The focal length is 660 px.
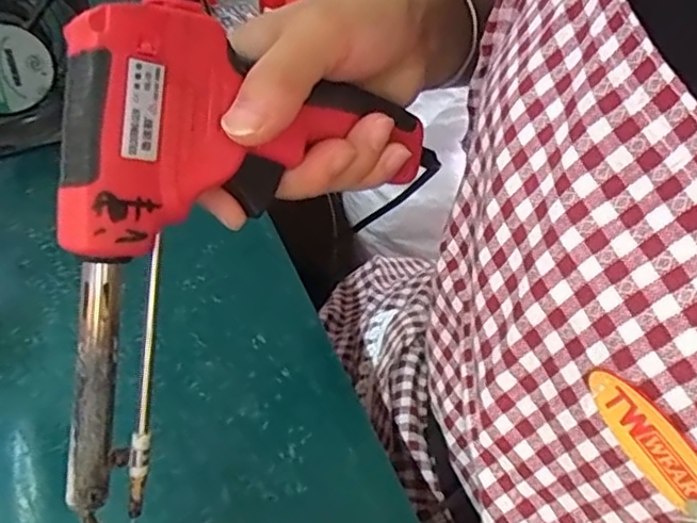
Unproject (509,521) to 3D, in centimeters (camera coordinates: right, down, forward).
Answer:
(5.6, 9.0, 23.3)

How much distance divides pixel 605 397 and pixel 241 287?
233 millimetres

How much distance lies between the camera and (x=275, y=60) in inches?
9.26

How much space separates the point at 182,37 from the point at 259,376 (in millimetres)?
176

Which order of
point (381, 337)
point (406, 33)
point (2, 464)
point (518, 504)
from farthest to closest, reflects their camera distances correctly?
point (381, 337), point (2, 464), point (406, 33), point (518, 504)

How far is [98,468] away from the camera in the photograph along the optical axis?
0.230 metres

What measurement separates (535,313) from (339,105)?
0.123m

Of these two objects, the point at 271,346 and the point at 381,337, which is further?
the point at 381,337

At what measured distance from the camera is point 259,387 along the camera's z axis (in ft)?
1.089

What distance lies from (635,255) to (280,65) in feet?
0.442

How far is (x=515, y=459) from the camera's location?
0.227 meters

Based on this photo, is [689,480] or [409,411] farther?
[409,411]

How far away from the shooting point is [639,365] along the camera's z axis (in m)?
0.177

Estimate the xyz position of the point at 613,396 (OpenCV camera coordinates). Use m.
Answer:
(0.073, 0.037, 0.183)

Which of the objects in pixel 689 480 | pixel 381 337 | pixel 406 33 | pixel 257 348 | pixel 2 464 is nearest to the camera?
pixel 689 480

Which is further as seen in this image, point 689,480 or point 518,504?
point 518,504

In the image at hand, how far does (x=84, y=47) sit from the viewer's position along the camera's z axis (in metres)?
0.210

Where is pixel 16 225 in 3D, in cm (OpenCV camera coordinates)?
(-19.9, -2.2, 40.0)

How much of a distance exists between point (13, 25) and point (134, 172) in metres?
0.241

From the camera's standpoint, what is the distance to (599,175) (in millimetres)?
185

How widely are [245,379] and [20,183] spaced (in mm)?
213

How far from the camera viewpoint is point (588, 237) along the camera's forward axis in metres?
0.187

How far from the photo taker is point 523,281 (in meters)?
0.210
